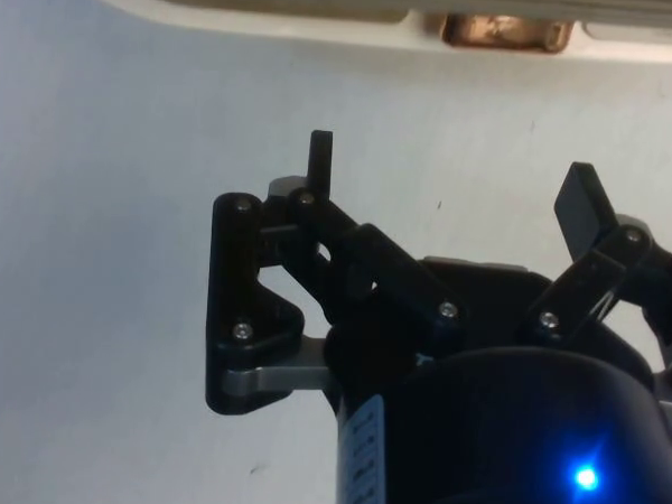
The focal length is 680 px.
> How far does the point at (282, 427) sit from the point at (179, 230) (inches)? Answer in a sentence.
The distance separating the point at (179, 230) and the point at (282, 427) is roughly 6.7 inches.
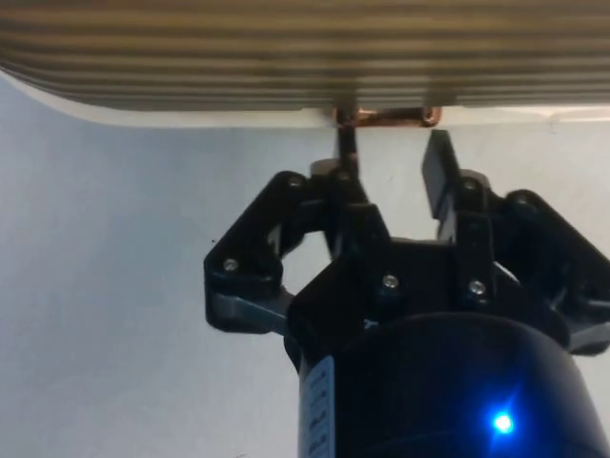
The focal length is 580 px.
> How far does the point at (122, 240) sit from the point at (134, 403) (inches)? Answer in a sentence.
The distance separating the point at (134, 403) and the point at (122, 240) is roughly 6.0 inches.
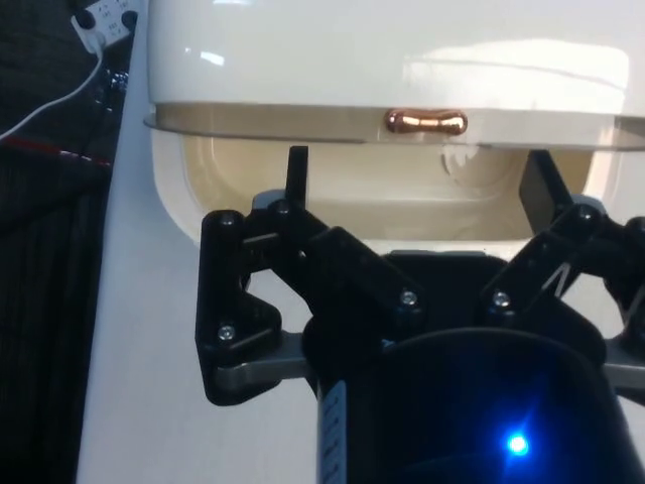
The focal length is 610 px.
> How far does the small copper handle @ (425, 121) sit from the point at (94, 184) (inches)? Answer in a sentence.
The distance separating the point at (94, 184) and the small copper handle @ (425, 121) is roughly 43.3 inches.
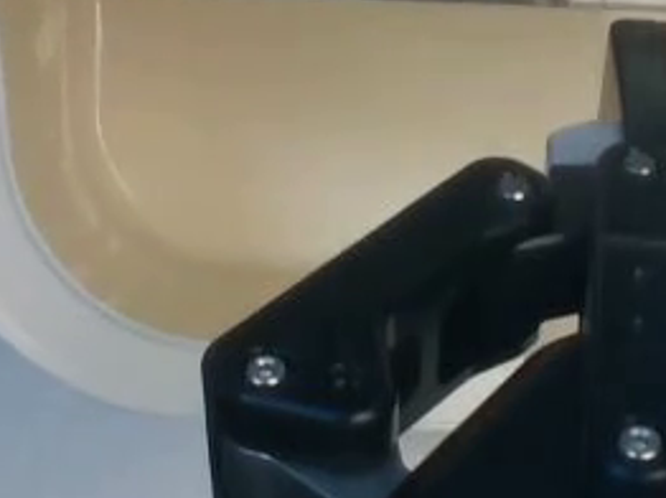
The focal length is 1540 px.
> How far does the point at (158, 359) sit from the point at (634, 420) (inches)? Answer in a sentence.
The distance separating the point at (634, 420) and the point at (158, 359) is roughly 10.7 inches.
